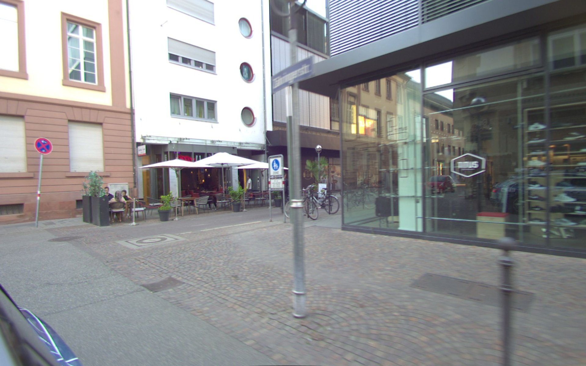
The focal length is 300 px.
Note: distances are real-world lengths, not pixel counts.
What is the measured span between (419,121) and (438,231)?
2.45 m

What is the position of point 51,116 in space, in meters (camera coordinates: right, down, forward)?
(-9.72, -2.61, 12.47)

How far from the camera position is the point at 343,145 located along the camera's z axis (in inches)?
311

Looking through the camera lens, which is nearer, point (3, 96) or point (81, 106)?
point (3, 96)

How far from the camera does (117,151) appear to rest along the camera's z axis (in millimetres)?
14263

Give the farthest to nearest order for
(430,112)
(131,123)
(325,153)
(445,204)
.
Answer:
(325,153) → (131,123) → (445,204) → (430,112)

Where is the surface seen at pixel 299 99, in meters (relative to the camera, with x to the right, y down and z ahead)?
(0.12, -0.86, 3.27)

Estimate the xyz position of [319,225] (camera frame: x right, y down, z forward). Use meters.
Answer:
(0.89, 1.23, 8.79)

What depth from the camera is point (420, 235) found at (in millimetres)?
6553

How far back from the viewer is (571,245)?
16.4 feet

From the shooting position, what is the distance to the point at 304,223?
9368 millimetres

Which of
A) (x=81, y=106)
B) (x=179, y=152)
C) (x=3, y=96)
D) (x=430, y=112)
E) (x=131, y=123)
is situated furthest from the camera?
(x=179, y=152)

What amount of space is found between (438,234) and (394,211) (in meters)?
1.22

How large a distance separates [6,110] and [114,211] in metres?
5.63

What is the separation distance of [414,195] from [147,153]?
12.0 metres

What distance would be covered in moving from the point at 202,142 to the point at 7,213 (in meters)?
8.91

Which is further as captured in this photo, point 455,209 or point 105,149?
point 105,149

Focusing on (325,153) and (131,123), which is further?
(325,153)

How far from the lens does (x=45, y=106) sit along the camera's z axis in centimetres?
1232

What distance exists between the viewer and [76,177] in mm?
13088

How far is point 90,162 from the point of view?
1365 centimetres

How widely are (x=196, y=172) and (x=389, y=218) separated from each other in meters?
15.7

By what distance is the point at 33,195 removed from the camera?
39.4ft
